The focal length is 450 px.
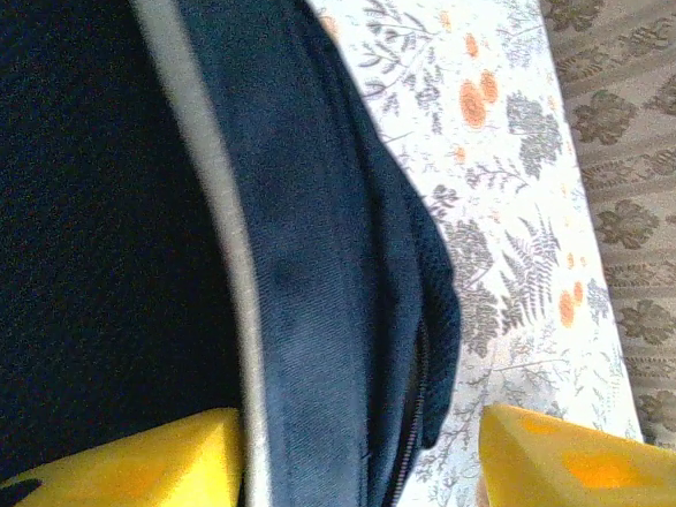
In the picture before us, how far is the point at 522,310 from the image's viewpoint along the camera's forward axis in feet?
1.287

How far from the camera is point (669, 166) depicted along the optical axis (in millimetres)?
516

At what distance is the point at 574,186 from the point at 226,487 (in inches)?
21.07

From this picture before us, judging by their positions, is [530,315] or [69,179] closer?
[69,179]

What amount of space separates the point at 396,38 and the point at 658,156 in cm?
40.4

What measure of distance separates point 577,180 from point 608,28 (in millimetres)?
180

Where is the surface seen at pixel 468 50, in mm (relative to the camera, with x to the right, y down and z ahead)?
(110, -172, 377)

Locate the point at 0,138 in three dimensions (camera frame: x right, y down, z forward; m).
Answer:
(-0.059, -0.020, 0.080)

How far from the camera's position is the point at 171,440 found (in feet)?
0.250

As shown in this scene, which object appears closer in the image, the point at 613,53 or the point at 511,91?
the point at 511,91

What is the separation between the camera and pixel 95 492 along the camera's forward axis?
65mm

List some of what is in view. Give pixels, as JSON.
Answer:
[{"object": "student bag", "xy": [328, 285]}]

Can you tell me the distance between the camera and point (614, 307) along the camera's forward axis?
61.5 centimetres

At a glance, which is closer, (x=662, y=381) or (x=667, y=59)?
(x=667, y=59)

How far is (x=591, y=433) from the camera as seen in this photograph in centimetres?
7.4

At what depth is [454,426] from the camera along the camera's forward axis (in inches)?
12.04

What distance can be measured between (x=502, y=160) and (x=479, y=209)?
0.220 ft

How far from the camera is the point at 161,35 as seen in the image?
87 millimetres
